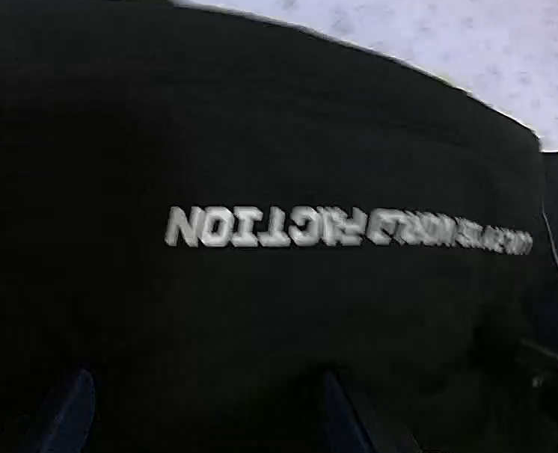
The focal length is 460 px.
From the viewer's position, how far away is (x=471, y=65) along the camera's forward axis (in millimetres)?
350

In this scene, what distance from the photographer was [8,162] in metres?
0.111

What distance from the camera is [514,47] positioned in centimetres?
41.1

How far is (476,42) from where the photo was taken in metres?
0.365

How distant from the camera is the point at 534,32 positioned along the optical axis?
0.459m

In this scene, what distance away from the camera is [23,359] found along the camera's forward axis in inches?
4.32

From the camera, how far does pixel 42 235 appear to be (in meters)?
0.113
